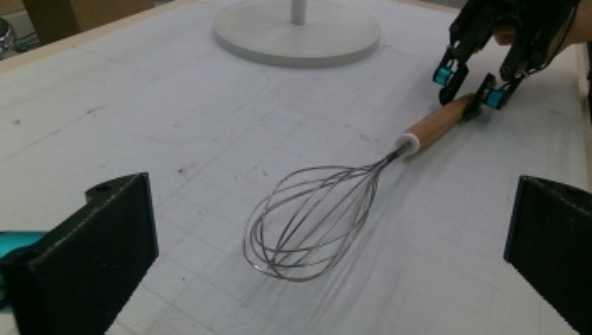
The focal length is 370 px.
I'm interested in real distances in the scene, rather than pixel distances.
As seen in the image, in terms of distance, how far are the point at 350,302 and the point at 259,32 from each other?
13.52 inches

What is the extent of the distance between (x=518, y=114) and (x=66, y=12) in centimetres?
175.9

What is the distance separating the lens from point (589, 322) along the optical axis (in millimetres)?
69

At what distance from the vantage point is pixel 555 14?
11.17 inches

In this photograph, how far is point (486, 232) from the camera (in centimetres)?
23.6

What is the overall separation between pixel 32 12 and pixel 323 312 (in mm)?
2016

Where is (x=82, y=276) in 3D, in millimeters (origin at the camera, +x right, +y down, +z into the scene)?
(-38, 19, 64)

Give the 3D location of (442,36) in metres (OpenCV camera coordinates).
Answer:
(0.202, -0.181, 0.507)

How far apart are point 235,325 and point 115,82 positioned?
0.28 meters

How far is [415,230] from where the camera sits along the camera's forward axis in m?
0.23

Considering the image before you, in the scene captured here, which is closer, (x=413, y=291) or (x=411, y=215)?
(x=413, y=291)

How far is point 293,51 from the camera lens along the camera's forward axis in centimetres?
40.0

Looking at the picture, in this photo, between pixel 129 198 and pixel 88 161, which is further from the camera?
pixel 88 161

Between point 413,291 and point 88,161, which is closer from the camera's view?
point 413,291

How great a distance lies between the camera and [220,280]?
7.80 inches

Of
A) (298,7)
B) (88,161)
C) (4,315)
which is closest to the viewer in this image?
(4,315)

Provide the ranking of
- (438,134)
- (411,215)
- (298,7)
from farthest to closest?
(298,7), (438,134), (411,215)

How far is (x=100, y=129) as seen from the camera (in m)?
0.30

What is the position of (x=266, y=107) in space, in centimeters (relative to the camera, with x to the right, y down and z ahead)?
(-2.7, -5.5, 33.8)

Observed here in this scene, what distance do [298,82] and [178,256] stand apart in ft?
0.75

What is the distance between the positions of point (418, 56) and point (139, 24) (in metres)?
0.36

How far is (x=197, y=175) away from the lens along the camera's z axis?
0.26 meters

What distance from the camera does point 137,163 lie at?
0.27m
